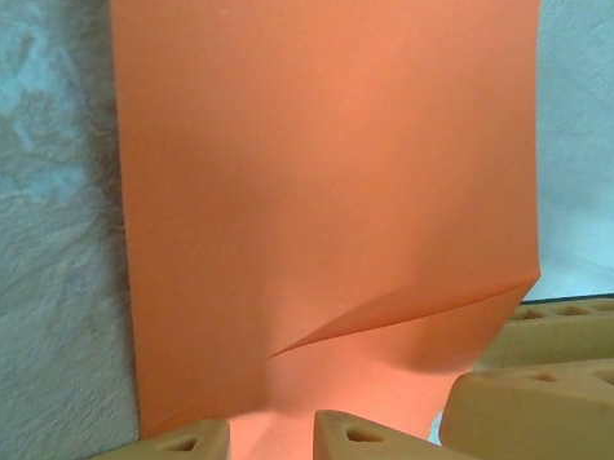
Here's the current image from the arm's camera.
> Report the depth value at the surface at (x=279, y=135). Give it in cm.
It's roughly 7.7 centimeters from the lens.
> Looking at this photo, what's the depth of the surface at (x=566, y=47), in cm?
13.9 centimeters from the camera.
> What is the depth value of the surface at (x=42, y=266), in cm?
Close to 5.7 centimeters.
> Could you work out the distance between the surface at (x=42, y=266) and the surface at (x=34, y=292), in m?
Somewhere around 0.003 meters.
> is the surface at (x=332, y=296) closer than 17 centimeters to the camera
Yes
